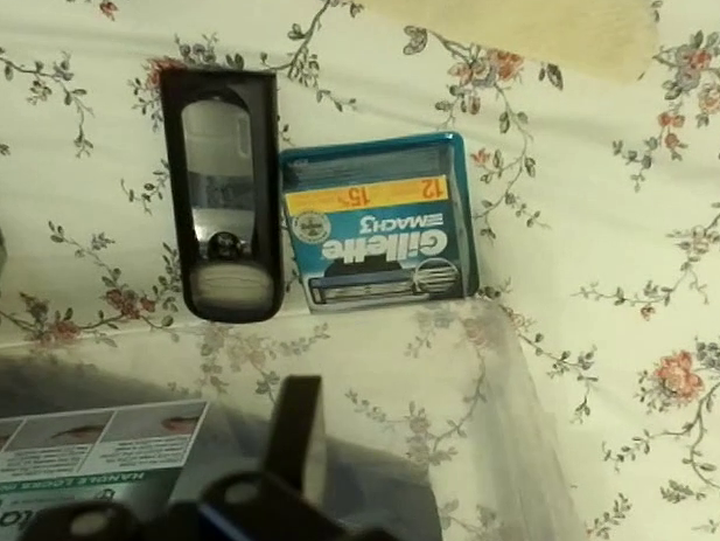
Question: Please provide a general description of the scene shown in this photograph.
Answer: A black case with a clear front and a blue Gillette Mach3 package lie side by side on a pale cloth with a floral pattern. A translucent plastic container and part of a printed package are visible in the lower portion of the view. Dark parts of what appears to be the gripper extend in from the bottom edge.

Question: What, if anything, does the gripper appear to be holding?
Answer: Nothing that can be seen.

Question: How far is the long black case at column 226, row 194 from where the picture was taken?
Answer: 19.0 in.

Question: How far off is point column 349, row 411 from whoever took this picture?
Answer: 22.5 in.

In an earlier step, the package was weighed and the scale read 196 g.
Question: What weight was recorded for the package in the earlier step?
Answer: The recorded weight was 196 g.

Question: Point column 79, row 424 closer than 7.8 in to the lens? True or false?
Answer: False.

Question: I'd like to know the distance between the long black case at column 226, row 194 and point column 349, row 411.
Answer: 7.0 in.

